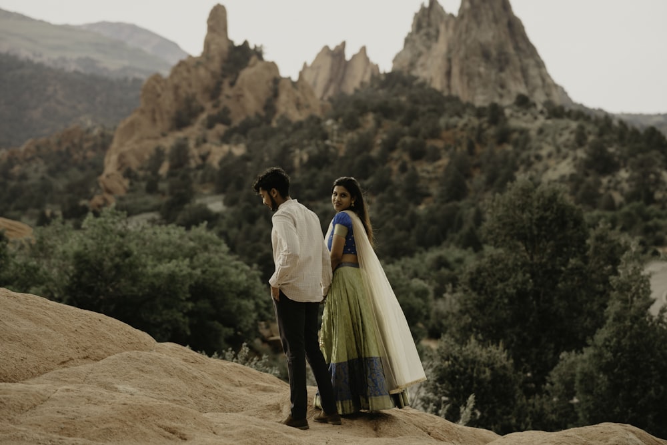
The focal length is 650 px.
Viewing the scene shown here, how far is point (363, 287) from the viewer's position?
18.1 ft

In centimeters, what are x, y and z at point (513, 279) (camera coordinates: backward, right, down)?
(-2053, 568, 178)

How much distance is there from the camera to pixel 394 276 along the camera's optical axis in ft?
87.8

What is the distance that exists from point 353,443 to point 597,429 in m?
2.10

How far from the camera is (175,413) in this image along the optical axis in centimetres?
445

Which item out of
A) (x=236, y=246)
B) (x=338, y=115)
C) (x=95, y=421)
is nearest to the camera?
(x=95, y=421)

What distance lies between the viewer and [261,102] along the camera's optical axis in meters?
79.5

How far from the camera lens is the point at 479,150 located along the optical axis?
55.3m

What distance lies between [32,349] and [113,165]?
6700 centimetres

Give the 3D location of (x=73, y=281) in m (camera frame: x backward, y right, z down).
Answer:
(-16.22, -6.46, 1.48)

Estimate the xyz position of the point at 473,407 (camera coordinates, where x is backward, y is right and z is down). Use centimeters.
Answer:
(-1391, 298, 394)

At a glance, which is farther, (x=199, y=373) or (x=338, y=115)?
(x=338, y=115)

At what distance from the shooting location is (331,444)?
458cm

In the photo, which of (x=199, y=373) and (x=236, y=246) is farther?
(x=236, y=246)

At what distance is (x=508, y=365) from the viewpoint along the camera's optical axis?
14734mm

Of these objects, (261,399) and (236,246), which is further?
(236,246)

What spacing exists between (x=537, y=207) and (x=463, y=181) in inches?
1146

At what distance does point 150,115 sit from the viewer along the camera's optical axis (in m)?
75.9

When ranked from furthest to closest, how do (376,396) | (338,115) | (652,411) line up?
(338,115) → (652,411) → (376,396)

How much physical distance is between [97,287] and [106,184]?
47.2 m

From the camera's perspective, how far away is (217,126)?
75.6m

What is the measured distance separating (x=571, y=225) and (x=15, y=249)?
17.6m

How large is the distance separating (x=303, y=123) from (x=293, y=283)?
66.1m
